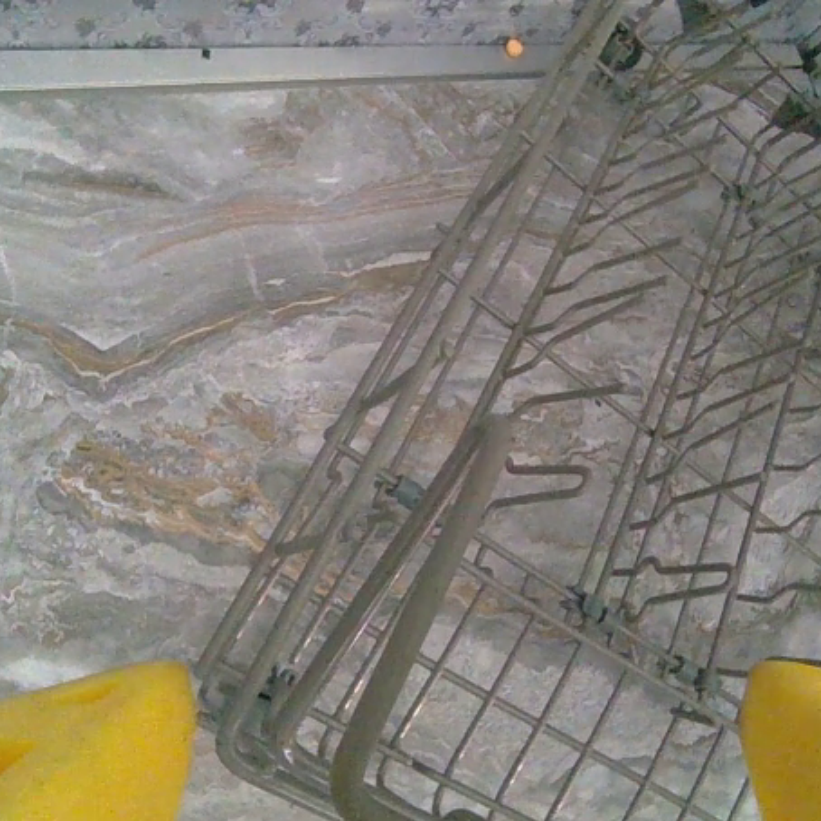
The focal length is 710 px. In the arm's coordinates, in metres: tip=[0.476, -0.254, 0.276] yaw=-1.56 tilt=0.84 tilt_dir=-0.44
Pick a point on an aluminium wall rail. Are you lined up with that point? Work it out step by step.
Aluminium wall rail: at (141, 69)
Spot straight below the gripper: (220, 662)
Error right in the picture ≈ -0.067 m
Error up in the picture ≈ 0.294 m
Picture right, in the arm's axes = (cos(yaw), sin(yaw)) = (cos(-1.56), sin(-1.56)) = (0.011, -1.000)
Picture up, in the arm's axes = (-sin(yaw), cos(yaw)) = (1.000, 0.011)
Move = error right · picture right + error up · picture up = -0.067 · (0.011, -1.000) + 0.294 · (1.000, 0.011) = (0.293, 0.070) m
Target = tip + move = (0.476, -0.254) + (0.293, 0.070) = (0.769, -0.184) m
Distance to move = √(0.293² + 0.070²) = 0.301 m
Lined up (within 0.02 m)? 0.301 ≥ 0.02, so no
